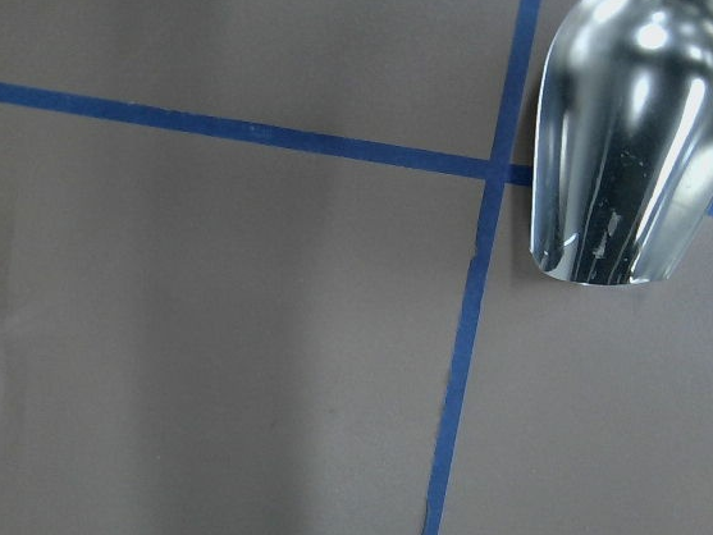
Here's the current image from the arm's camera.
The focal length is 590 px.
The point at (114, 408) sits 31.8 cm from the camera.
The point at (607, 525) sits 31.6 cm from the camera.
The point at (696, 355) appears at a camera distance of 30.6 cm.
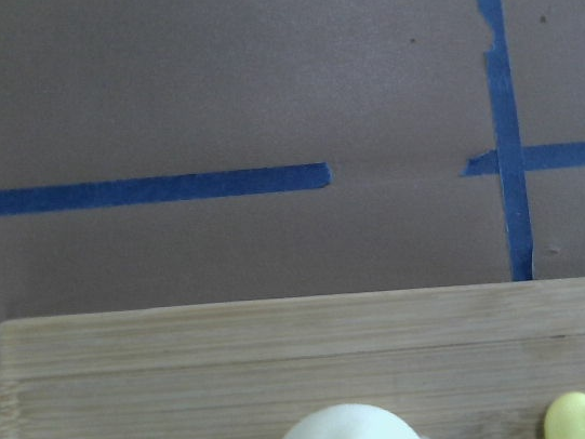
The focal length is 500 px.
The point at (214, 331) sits 17.2 cm from the camera.
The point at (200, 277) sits 19.0 cm from the camera.
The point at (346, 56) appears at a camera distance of 20.0 cm.
